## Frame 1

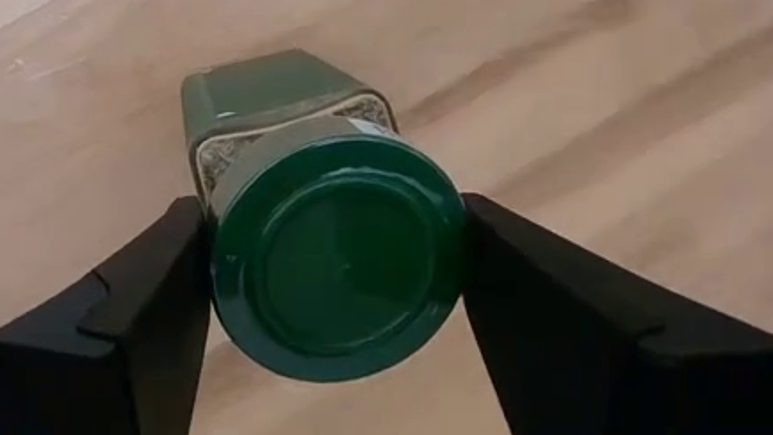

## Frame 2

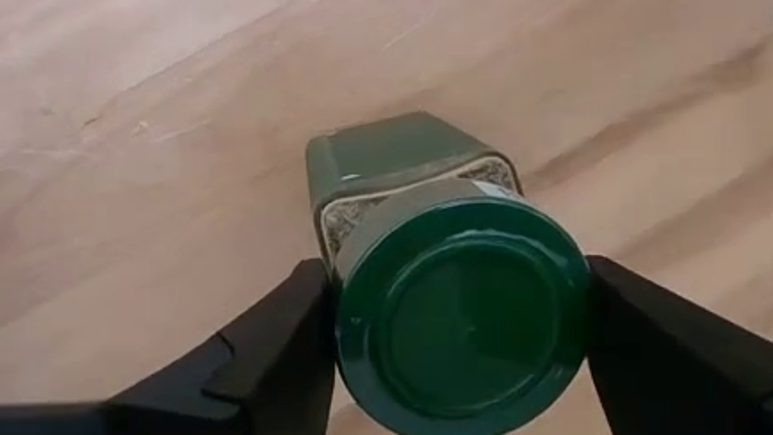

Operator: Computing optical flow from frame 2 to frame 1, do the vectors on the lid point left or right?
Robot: Left
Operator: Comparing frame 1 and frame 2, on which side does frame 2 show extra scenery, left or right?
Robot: Left
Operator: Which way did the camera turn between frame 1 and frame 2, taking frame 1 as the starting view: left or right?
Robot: Left
